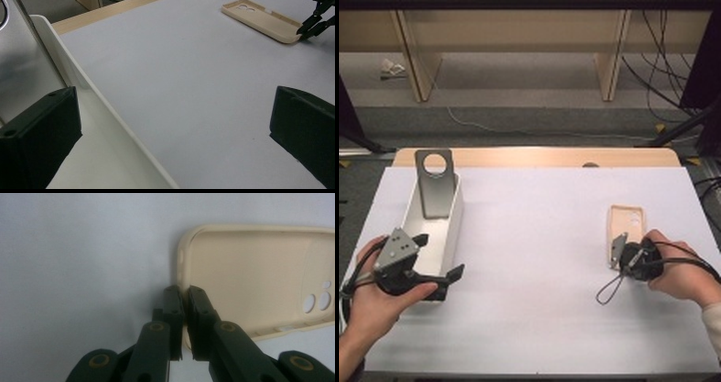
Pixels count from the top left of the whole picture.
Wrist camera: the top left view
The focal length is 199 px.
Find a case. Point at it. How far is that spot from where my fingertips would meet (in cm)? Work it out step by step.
Where the fingertips would meet: pixel (176, 92), depth ~ 11.4 cm
Case: pixel (263, 19), depth ~ 41.8 cm
Forward = object depth - fingertip depth = 41.8 - 11.4 = 30.4 cm
Right of the fingertips ~ 21.1 cm
Down from the fingertips ~ -13.3 cm
Distance = sqrt(forward**2 + right**2 + down**2) = sqrt(30.4**2 + 21.1**2 + (-13.3)**2) = 39.3 cm
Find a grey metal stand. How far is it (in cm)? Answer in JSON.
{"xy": [6, 61], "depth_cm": 22.0}
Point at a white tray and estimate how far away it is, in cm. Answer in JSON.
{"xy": [102, 102], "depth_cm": 14.7}
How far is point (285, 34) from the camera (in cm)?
37.9
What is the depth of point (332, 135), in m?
0.063
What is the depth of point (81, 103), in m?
0.260
